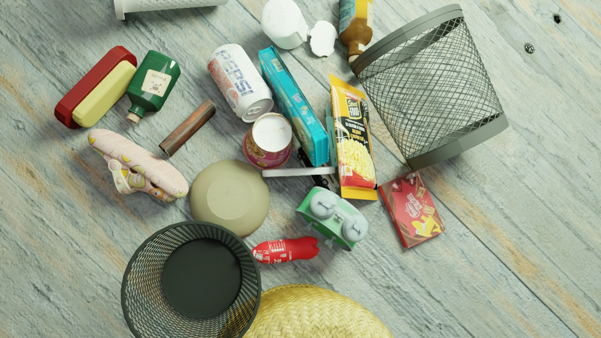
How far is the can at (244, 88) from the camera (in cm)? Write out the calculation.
Opposite edges: (217, 48), (261, 115)
True size ≈ 14.8 cm
Apparent size = √((261 - 217)² + (115 - 48)²) = 80 px
Focal length ≈ 430 px
Distance = focal length · true size / apparent size = 430 · 14.8 / 80 = 79.5 cm
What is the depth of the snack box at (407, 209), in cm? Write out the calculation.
Opposite edges: (398, 177), (425, 240)
True size ≈ 13.7 cm
Apparent size = √((425 - 398)² + (240 - 177)²) = 69 px
Distance = focal length · true size / apparent size = 430 · 13.7 / 69 = 85.4 cm
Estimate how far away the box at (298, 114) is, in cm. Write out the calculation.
Opposite edges: (262, 49), (327, 162)
True size ≈ 23.4 cm
Apparent size = √((327 - 262)² + (162 - 49)²) = 130 px
Distance = focal length · true size / apparent size = 430 · 23.4 / 130 = 77.4 cm
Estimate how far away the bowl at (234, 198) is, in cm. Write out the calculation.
Opposite edges: (189, 198), (270, 198)
True size ≈ 14.8 cm
Apparent size = 270 - 189 = 81 px
Distance = focal length · true size / apparent size = 430 · 14.8 / 81 = 78.6 cm
